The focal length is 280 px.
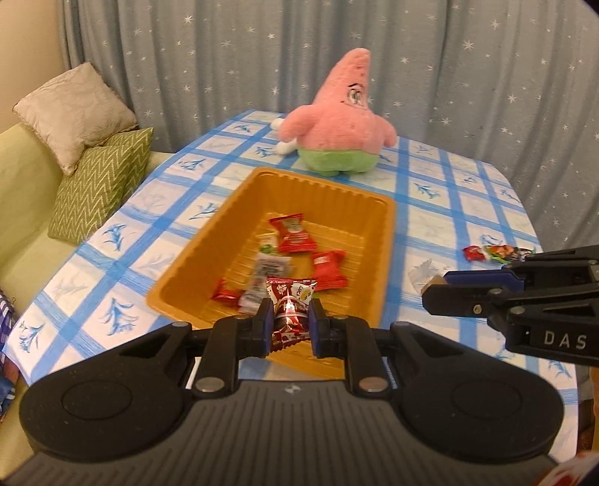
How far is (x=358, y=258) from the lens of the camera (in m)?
0.37

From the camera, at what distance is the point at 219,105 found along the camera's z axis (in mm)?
872

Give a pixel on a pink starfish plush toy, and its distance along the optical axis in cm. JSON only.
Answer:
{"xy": [341, 123], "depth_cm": 42.9}

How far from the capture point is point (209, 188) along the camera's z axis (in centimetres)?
47.5

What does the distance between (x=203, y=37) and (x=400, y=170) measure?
73.8cm

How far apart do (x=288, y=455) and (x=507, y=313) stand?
0.11 meters

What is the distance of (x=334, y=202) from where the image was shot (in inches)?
15.52

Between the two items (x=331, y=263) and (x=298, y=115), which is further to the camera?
(x=298, y=115)

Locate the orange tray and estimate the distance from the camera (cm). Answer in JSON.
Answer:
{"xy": [386, 239], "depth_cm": 31.1}

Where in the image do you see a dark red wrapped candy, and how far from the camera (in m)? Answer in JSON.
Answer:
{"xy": [290, 307], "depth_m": 0.152}

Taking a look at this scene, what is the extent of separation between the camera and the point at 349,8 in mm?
575

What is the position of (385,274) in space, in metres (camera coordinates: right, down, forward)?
(0.094, 0.039, 0.271)

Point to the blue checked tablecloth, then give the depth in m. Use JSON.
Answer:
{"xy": [442, 209], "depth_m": 0.460}

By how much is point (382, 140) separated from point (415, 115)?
0.876 ft

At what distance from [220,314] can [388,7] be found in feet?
2.58

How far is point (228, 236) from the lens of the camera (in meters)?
0.34

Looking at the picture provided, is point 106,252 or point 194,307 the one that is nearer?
point 194,307

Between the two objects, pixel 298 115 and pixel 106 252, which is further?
pixel 298 115

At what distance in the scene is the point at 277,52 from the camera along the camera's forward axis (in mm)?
675

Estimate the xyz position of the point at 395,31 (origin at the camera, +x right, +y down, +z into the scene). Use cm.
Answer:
(26.1, -52.2, 53.2)

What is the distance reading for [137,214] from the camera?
0.42 m

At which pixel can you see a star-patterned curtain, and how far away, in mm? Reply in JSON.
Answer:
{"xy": [225, 56], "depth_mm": 735}
